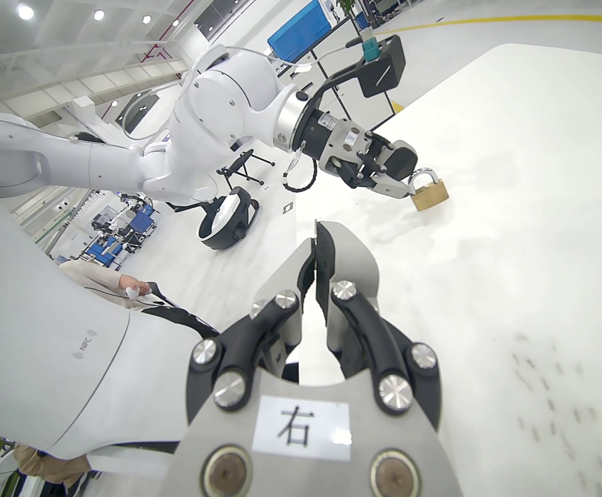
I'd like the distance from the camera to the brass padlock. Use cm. 30.3 cm.
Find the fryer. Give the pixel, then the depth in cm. I don't see the fryer anywhere in the frame.
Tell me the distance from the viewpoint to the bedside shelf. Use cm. The camera can't see the bedside shelf from here.
